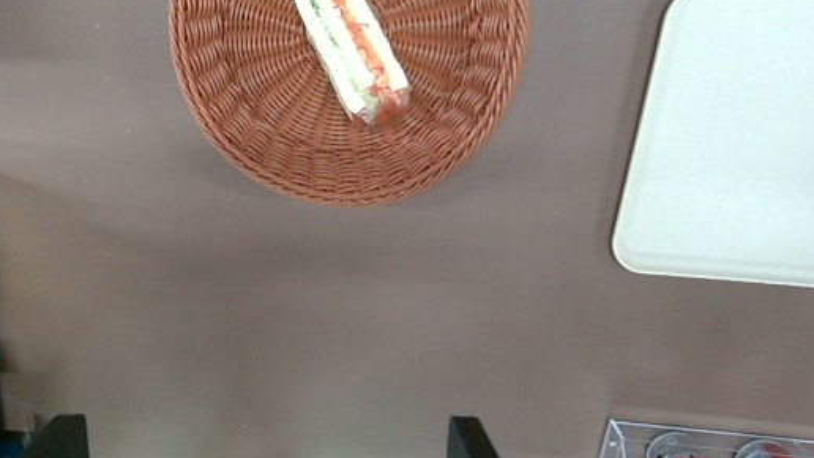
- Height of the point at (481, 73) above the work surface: 31 mm
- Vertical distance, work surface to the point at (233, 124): 35 mm
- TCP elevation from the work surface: 444 mm
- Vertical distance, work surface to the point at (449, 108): 20 mm
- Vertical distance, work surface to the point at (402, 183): 53 mm
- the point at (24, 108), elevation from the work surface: 0 mm
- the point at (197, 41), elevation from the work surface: 40 mm
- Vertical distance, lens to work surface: 578 mm
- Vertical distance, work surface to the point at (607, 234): 0 mm
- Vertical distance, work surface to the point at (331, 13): 78 mm
